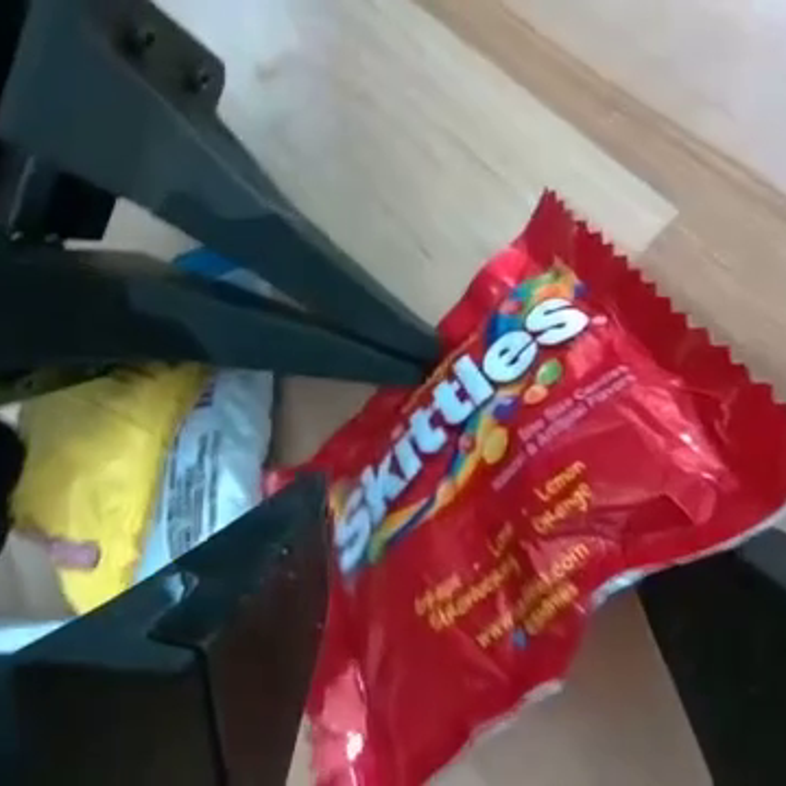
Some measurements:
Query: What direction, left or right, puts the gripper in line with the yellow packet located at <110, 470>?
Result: left
